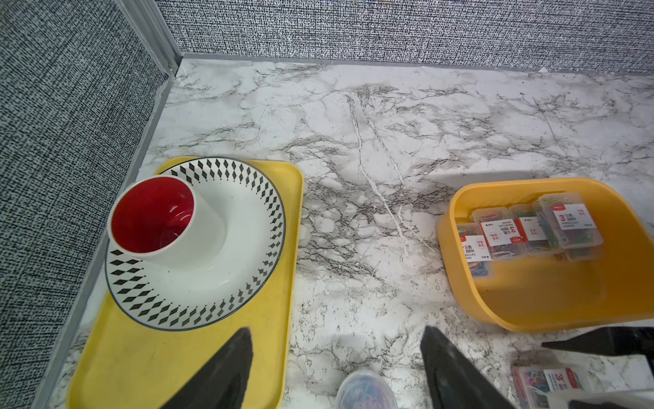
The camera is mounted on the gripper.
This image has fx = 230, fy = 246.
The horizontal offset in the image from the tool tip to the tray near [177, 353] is 6.9 in to the left.
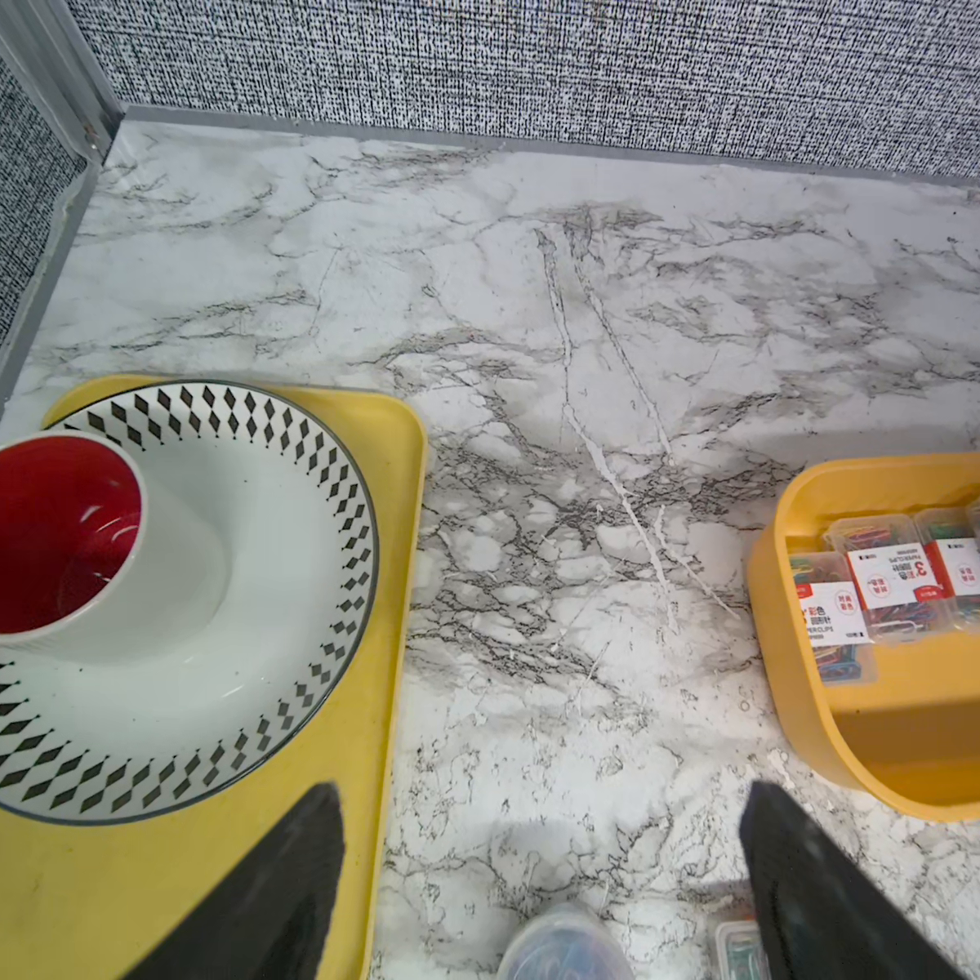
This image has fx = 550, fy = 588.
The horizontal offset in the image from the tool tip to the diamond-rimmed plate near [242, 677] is 5.8 in to the left.
